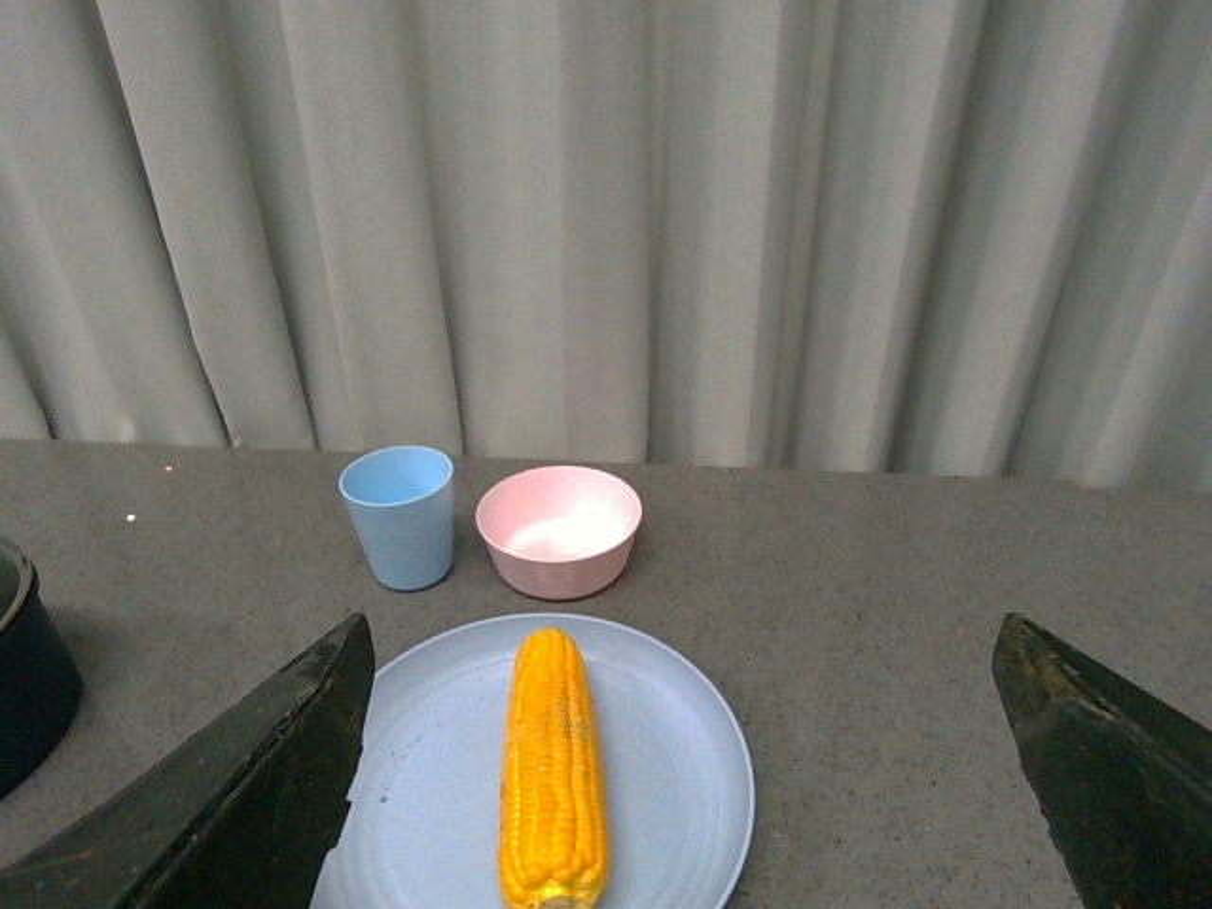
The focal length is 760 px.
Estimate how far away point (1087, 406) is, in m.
0.657
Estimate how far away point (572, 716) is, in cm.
38.5
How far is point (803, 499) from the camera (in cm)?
65.0
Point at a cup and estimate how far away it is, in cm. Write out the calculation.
Position in the image: (392, 474)
Edges: (396, 447), (396, 589)
Size in pixels = 589 - 447 = 142 px
True size: about 10.5 cm
Depth = focal length * true size / size in pixels = 760 * 10.5 / 142 = 56.2 cm
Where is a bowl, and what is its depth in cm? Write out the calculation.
Position in the image: (557, 525)
Edges: (481, 533), (635, 533)
Size in pixels = 635 - 481 = 154 px
True size: about 11.4 cm
Depth = focal length * true size / size in pixels = 760 * 11.4 / 154 = 56.3 cm
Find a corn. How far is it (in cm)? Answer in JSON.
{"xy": [553, 856], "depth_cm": 31.6}
